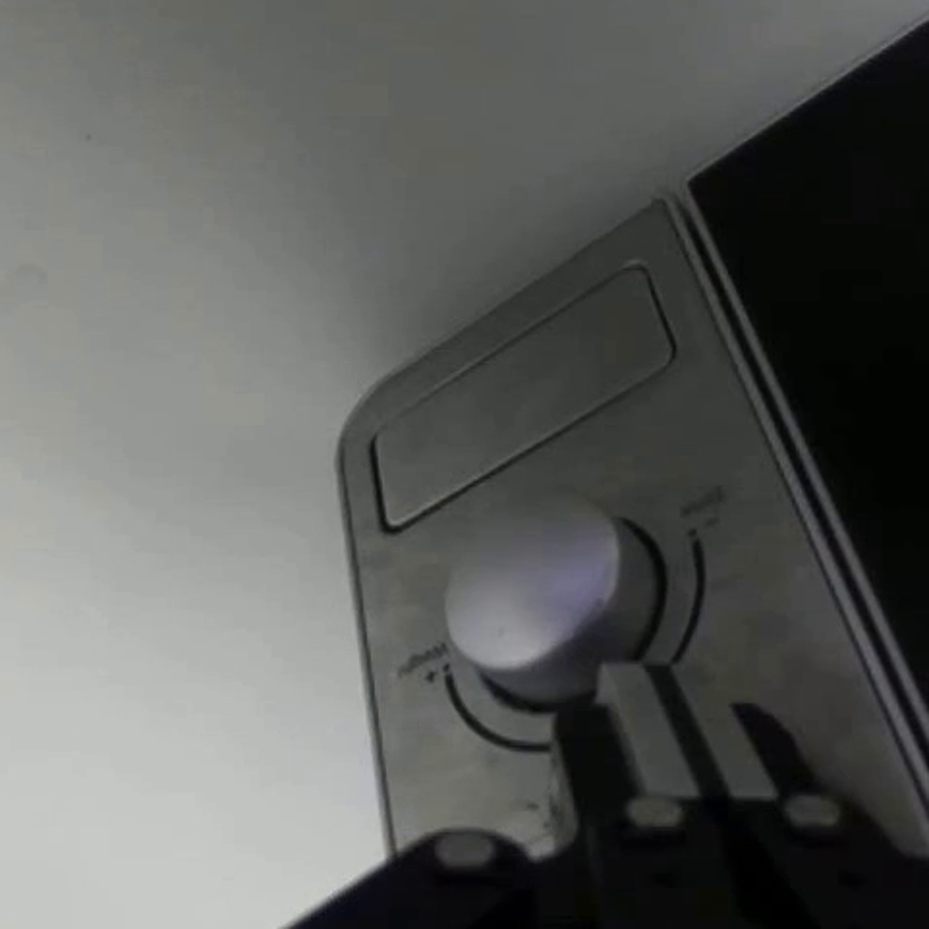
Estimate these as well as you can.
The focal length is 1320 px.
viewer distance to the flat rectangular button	9.0in
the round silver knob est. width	1.2in
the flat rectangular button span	2.3in
